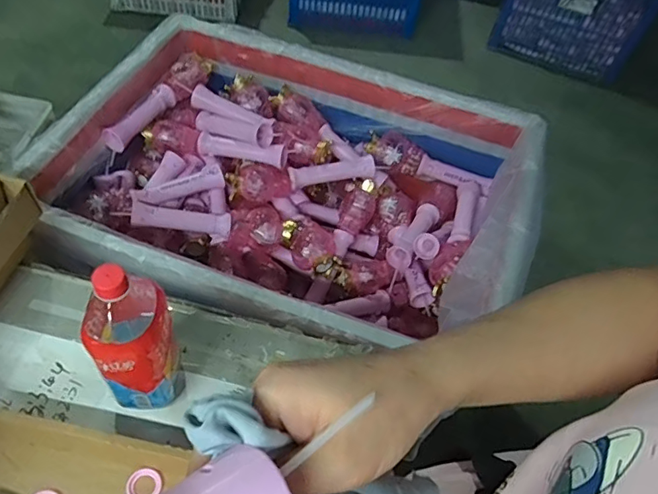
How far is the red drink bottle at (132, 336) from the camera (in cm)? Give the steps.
Edge pixels: (111, 263), (143, 409)
Physical size ≈ 16.3 cm
Apparent size = √((143 − 111)² + (409 − 263)²) = 149 px
Focal length ≈ 510 px
Depth = focal length × physical size ÷ apparent size = 510 × 16.3 ÷ 149 = 55.8 cm
